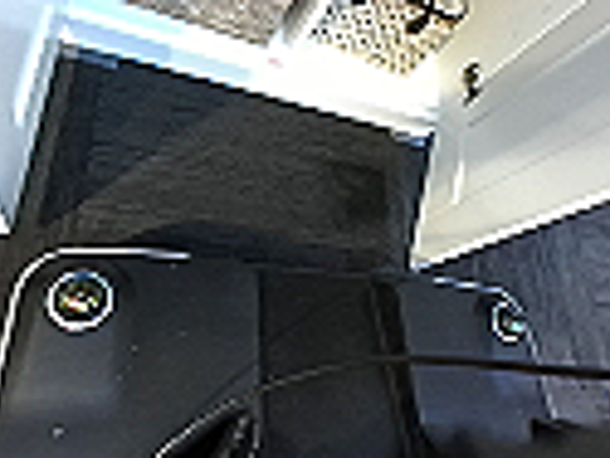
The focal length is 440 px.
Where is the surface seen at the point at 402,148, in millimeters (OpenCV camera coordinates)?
(232, -191, 1040)

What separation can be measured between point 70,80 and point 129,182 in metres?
0.201

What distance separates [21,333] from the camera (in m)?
0.373

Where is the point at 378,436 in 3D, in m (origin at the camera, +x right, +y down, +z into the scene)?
(0.085, 0.239, 0.495)

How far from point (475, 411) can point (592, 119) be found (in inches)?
16.21

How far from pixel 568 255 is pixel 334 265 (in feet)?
2.346

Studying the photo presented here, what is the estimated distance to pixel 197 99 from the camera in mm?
840

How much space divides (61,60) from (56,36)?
6.0 centimetres

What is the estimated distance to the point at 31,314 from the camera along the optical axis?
38.1cm

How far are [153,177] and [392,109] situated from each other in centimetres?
53.6

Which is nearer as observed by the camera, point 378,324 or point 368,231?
point 378,324

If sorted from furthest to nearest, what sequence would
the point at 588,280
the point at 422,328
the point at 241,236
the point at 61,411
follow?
the point at 588,280, the point at 241,236, the point at 422,328, the point at 61,411

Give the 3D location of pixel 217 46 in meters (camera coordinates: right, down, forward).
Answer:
(-0.161, -0.337, 0.815)

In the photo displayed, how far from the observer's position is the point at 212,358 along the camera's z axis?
1.416ft

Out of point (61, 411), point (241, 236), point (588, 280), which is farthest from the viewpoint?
point (588, 280)

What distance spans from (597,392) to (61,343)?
1187 mm

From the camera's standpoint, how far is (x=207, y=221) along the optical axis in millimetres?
771

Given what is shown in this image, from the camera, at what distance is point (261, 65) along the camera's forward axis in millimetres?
848

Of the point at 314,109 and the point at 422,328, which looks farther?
the point at 314,109

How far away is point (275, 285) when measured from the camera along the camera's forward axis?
0.550 metres

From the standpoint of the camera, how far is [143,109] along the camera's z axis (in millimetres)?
785

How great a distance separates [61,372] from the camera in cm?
37.2
